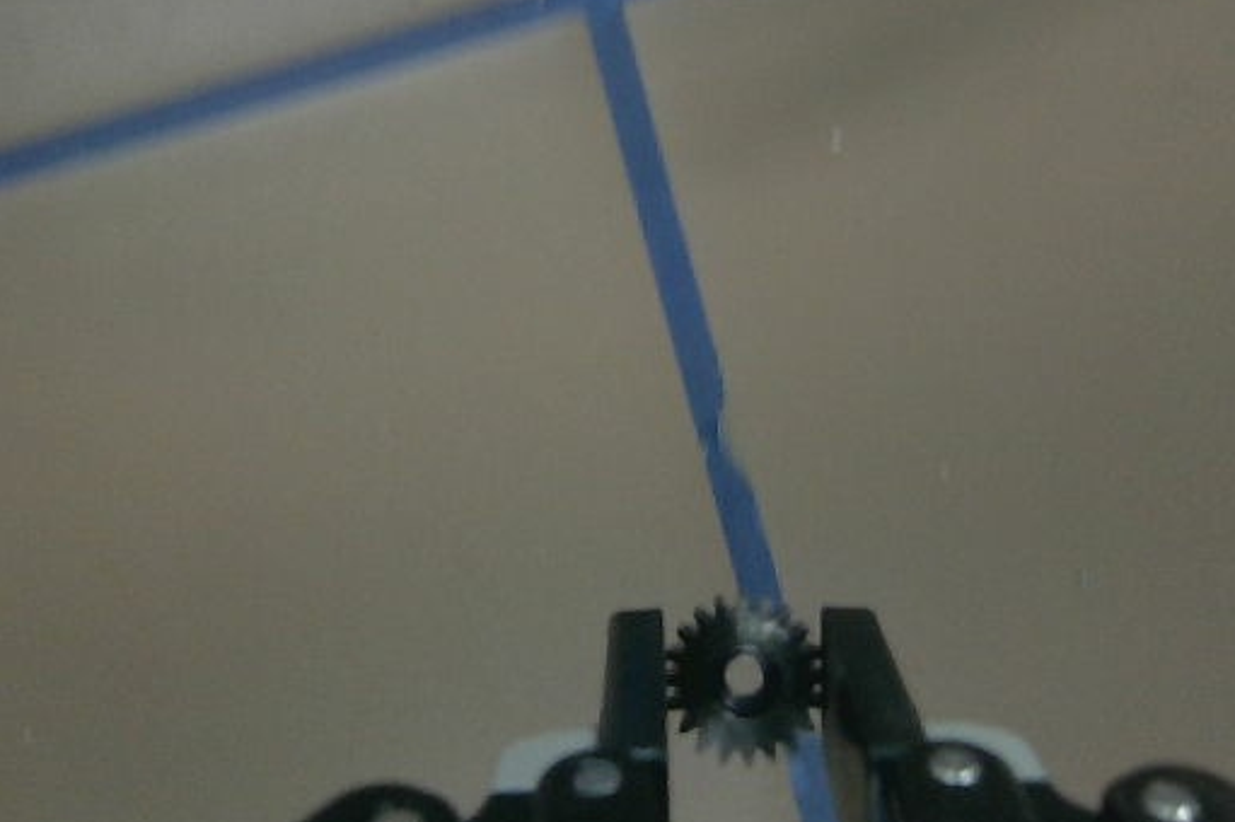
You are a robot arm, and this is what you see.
**Question:** Find the true width of the small dark gear. Report lengths in centimeters.
**Answer:** 1.8

**Question:** Depth reading at the small dark gear? Report lengths in centimeters.
**Answer:** 13.7

